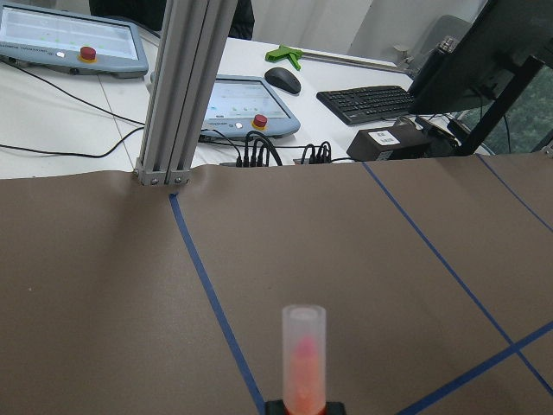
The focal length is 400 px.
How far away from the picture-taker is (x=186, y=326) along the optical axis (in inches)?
16.40

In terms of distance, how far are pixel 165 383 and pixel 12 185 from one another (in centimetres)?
28.9

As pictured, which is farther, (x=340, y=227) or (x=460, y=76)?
(x=460, y=76)

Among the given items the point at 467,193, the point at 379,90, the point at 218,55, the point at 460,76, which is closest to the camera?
the point at 218,55

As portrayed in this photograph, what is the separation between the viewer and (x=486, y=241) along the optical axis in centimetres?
74.3

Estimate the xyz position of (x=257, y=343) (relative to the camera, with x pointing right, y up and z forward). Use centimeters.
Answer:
(-2.1, -14.5, 43.2)

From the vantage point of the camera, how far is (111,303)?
1.329 ft

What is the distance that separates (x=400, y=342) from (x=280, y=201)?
10.16 inches

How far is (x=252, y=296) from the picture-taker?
47.2 centimetres

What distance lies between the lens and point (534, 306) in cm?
65.8

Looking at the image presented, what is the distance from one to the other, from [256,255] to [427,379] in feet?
0.837

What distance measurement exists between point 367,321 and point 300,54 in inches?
40.40

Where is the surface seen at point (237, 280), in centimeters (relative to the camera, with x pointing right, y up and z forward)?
(-4.7, -8.5, 48.0)

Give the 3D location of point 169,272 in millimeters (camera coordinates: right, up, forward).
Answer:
(-121, -72, 454)

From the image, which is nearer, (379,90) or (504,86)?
(504,86)

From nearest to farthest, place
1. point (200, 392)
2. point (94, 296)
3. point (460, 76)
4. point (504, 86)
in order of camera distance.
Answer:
point (200, 392), point (94, 296), point (460, 76), point (504, 86)

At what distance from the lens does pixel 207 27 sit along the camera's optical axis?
0.408 meters

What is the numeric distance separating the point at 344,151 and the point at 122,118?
0.516 m

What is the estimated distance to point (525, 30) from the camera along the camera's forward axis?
0.947m

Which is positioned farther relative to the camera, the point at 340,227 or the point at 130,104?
the point at 130,104

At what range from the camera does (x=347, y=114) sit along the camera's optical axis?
1112 millimetres

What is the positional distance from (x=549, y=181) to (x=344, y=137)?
56.3 centimetres

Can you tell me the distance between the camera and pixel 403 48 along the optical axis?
2.350 metres
